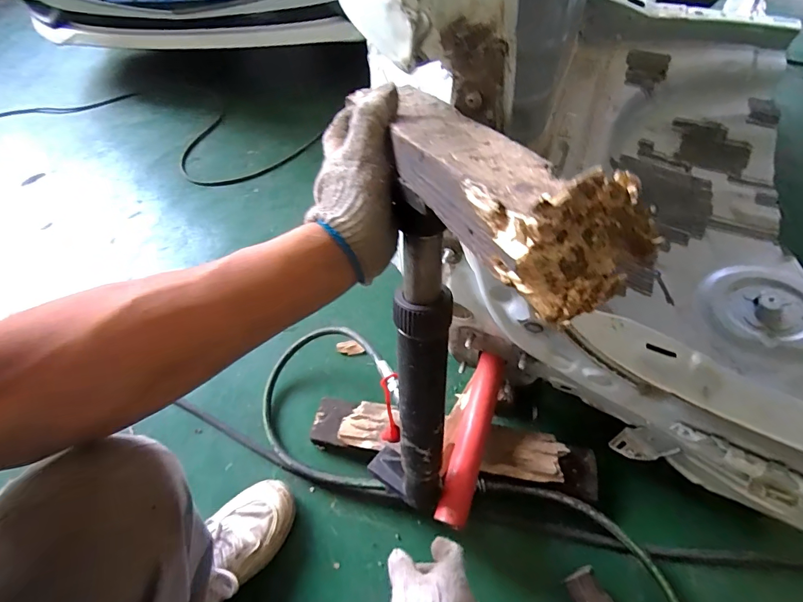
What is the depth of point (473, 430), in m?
0.584
